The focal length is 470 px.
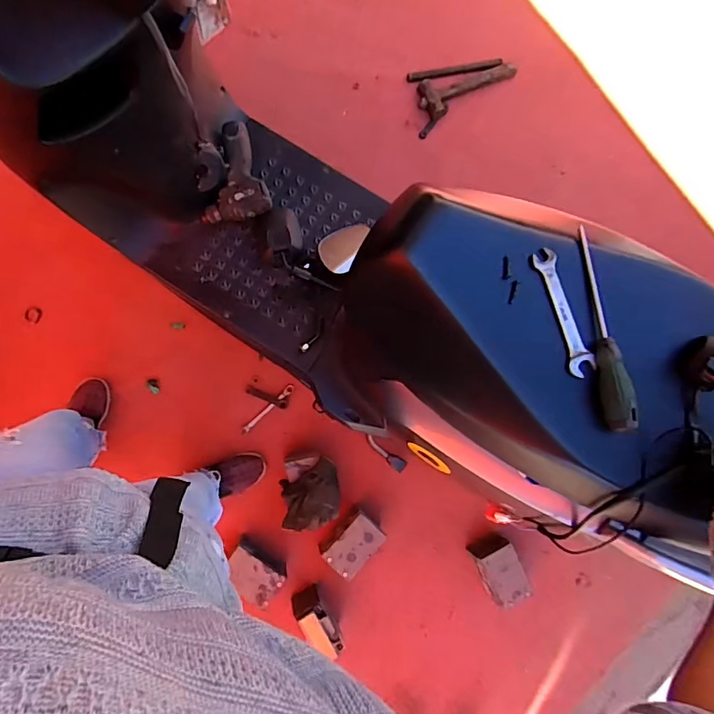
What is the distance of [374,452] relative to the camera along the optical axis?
126.9 centimetres

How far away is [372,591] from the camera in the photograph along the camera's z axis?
1.249 m

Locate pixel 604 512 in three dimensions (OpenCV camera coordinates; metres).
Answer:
(0.302, 0.194, 0.594)

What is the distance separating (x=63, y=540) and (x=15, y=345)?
1.130 metres

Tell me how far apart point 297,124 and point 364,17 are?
1.650ft

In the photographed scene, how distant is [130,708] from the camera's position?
0.170 meters

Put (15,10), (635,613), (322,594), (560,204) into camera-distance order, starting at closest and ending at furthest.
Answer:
(15,10) → (322,594) → (635,613) → (560,204)

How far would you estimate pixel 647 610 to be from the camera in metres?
1.356

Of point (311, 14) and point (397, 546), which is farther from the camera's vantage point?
point (311, 14)

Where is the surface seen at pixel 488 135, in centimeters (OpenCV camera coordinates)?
(41.3, -70.6, 155.6)

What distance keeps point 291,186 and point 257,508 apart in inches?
32.14

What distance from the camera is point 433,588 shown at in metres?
1.274

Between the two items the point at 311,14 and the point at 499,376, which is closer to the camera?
the point at 499,376

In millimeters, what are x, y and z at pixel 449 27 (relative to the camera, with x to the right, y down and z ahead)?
(291, -1058, 1564)

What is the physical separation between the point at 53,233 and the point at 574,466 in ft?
4.300

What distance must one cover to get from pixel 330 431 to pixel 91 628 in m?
1.068

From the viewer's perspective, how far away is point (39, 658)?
0.170 meters

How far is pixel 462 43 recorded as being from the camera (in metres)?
1.551

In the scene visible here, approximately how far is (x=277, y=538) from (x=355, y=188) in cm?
90.3

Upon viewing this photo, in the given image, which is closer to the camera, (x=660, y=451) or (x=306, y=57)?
(x=660, y=451)

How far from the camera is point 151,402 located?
4.051ft

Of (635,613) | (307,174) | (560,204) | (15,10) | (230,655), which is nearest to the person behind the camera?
(230,655)

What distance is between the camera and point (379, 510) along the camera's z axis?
1.288 metres
